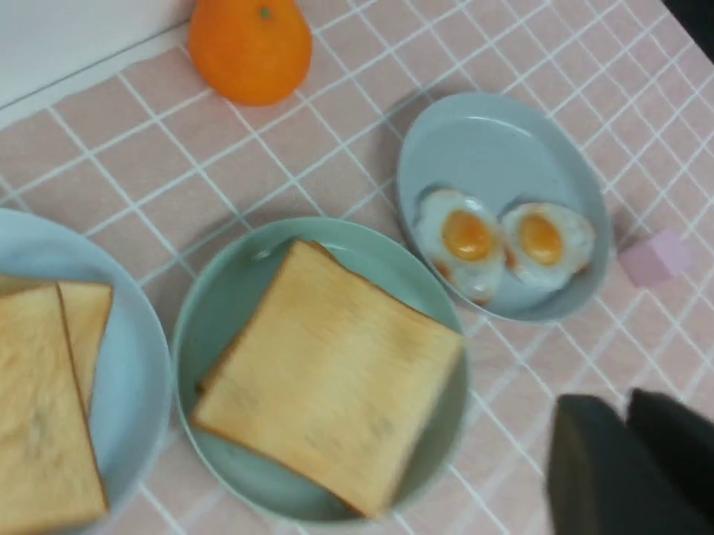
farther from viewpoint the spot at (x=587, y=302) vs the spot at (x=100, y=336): The spot at (x=587, y=302)
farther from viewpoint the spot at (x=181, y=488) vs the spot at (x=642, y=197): The spot at (x=642, y=197)
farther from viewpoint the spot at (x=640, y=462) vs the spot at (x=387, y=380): The spot at (x=387, y=380)
